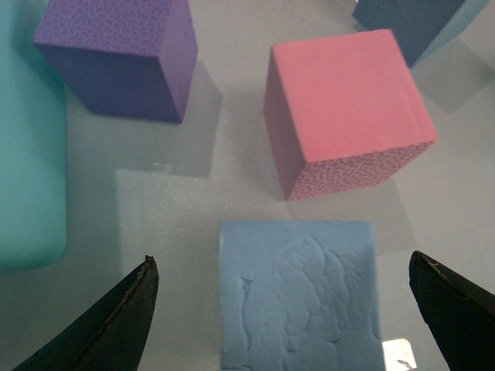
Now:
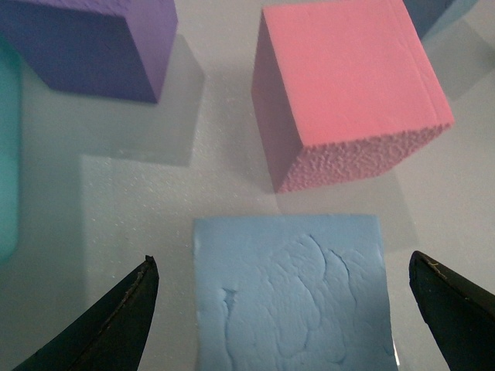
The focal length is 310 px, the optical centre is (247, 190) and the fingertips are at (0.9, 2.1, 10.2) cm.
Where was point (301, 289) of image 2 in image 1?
[305, 281]
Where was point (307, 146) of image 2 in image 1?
[310, 162]
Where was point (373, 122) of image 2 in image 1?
[366, 141]
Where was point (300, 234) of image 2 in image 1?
[305, 236]
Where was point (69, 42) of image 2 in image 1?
[110, 76]
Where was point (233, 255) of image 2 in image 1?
[249, 252]
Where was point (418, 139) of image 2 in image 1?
[408, 154]
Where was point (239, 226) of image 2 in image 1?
[253, 229]
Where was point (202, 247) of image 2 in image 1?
[225, 244]
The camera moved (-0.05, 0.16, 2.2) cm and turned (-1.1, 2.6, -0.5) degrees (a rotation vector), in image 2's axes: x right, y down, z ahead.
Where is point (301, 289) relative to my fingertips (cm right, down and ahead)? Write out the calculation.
Match in image 1: (305, 281)
Lens distortion: small
Without the rotation = (305, 281) rotated by (1.1, -2.6, 0.5) degrees = (290, 274)
Shift in y = 274 − 289 = -15 px
Pixels from centre = 274 − 190 = 84 px
Depth = (focal length × move down − pixels from centre × move ahead) / shift = (310 × 0.16 − 84 × 2.2) / (-15) = (49.6 − 184.8) / (-15) = -135.2 / (-15) = 9.0 cm
Right of the camera = (x − centre x) × depth / focal length = (301 − 247) × 9.0 / 310 = 1.6 cm
Down from the camera = (y − centre y) × depth / focal length = (289 − 190) × 9.0 / 310 = 2.9 cm
Offset = (right, down, depth) − fingertips = (1.6, 2.9, 9.0) − (0.9, 2.1, 10.2) = (0.7, 0.8, -1.2) cm
Between the fingers? yes
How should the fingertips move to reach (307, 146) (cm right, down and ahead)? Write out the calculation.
Match in image 1: (310, 162)
Lens distortion: small
Without the rotation = (310, 162) rotated by (1.1, -2.6, 0.5) degrees = (296, 157)
Shift in x = 296 − 307 = -11 px
Pixels from centre = 296 − 247 = 49 px
Depth = (focal length × move right − pixels from centre × move ahead) / shift = (310 × (-0.05) − 49 × 2.2) / (-11) = (-15.5 − 107.8) / (-11) = -123.3 / (-11) = 11.2 cm
Right of the camera = (x − centre x) × depth / focal length = (307 − 247) × 11.2 / 310 = 2.2 cm
Down from the camera = (y − centre y) × depth / focal length = (146 − 190) × 11.2 / 310 = -1.6 cm
Offset = (right, down, depth) − fingertips = (2.2, -1.6, 11.2) − (0.9, 2.1, 10.2) = (1.3, -3.7, 1.0) cm
Between the fingers? no
